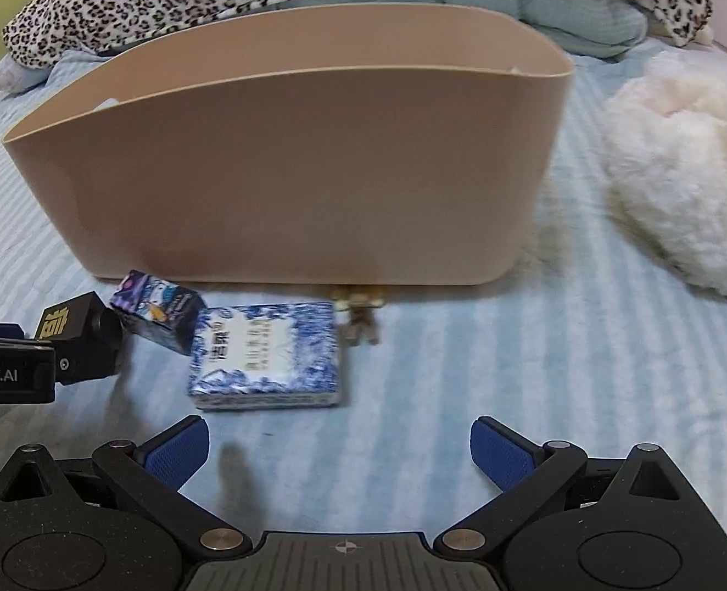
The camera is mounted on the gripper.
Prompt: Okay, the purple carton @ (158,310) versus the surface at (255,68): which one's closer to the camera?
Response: The purple carton @ (158,310) sits closer.

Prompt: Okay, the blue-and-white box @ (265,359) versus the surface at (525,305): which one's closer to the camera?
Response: The blue-and-white box @ (265,359) sits closer.

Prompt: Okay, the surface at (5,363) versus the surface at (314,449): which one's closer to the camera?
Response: The surface at (5,363) sits closer.

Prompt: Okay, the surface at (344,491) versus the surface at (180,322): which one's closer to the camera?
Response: The surface at (344,491) sits closer.

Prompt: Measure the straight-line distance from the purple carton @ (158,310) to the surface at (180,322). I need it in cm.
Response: I'd say 1.5 cm.

